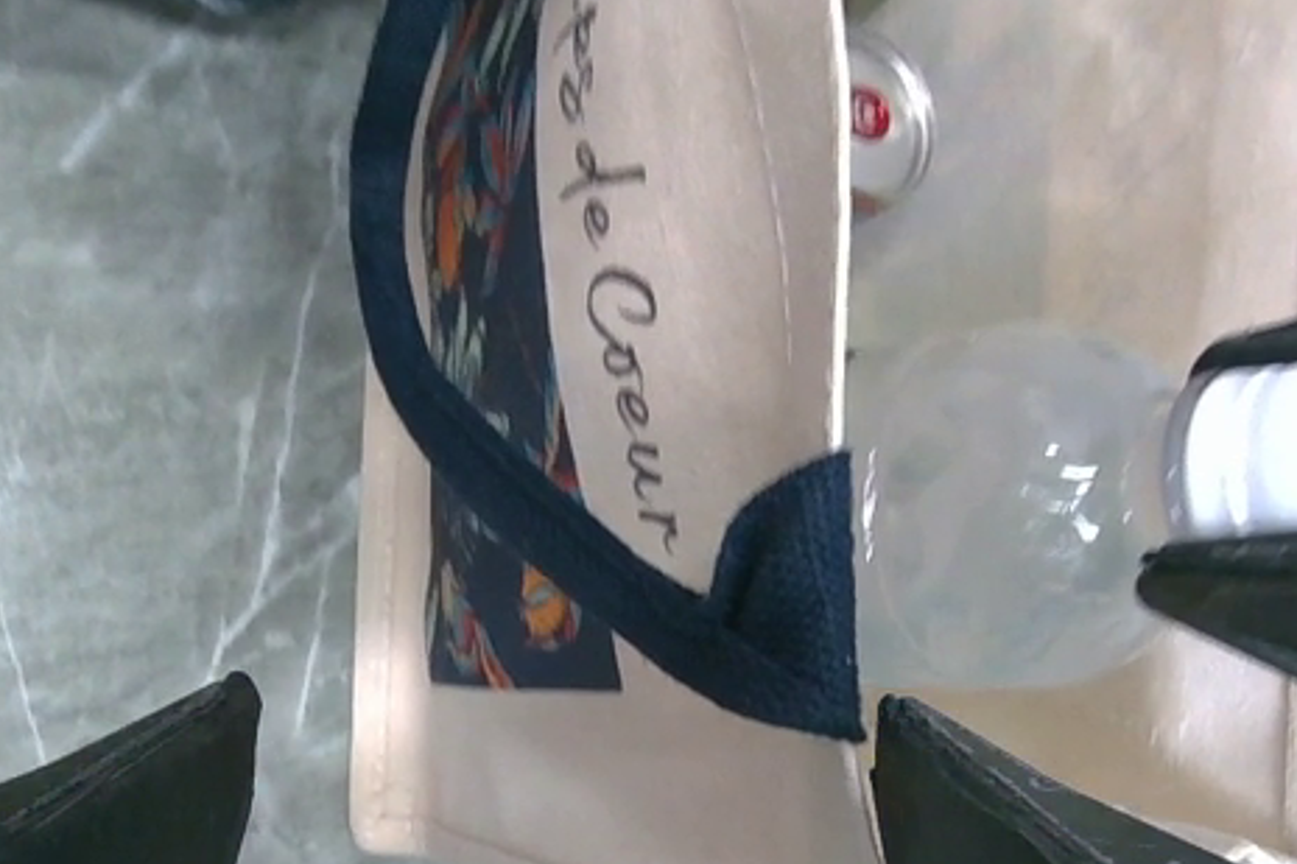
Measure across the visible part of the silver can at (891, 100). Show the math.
Physical size ≈ 4.7 cm
Edges: (890, 45), (894, 201)
Size in pixels = √((894 − 890)² + (201 − 45)²) = 156 px
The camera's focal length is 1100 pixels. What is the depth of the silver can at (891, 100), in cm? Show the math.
Depth = focal length × physical size / size in pixels = 1100 × 4.7 / 156 = 33.1 cm
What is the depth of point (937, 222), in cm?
34.8
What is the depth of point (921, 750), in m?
0.125
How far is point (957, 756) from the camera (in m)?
0.116
